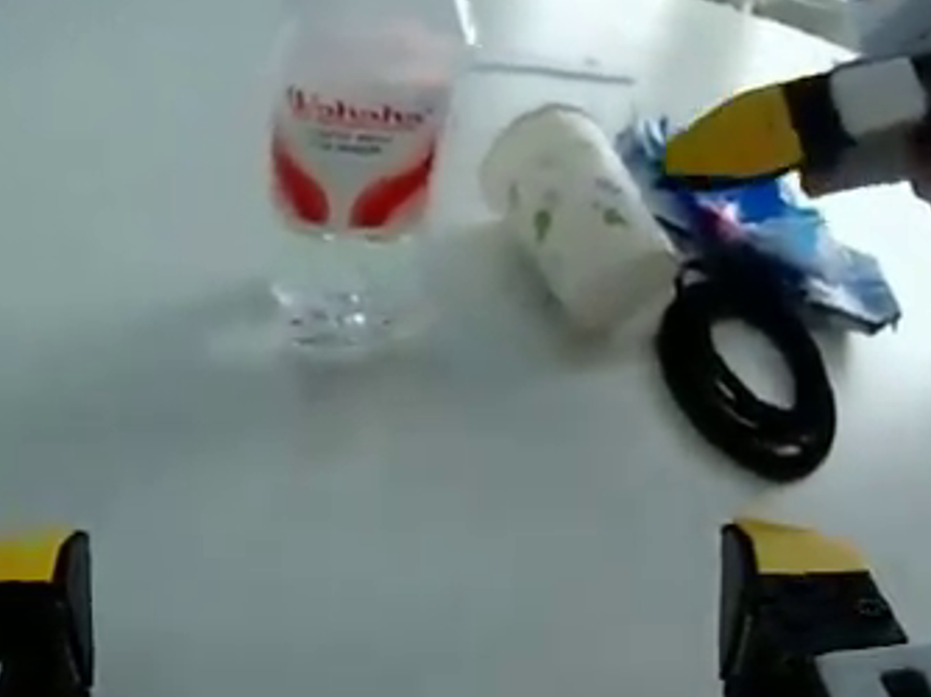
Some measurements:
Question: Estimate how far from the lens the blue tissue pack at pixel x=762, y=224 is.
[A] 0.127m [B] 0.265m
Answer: [B] 0.265m

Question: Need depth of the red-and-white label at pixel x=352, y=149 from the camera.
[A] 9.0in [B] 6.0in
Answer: [B] 6.0in

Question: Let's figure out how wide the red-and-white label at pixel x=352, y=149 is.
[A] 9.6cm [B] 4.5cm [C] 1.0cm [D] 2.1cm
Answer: [B] 4.5cm

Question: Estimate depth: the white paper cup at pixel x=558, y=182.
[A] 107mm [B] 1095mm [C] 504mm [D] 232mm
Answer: [D] 232mm

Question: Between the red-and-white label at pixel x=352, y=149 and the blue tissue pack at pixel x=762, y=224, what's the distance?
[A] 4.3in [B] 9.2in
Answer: [B] 9.2in

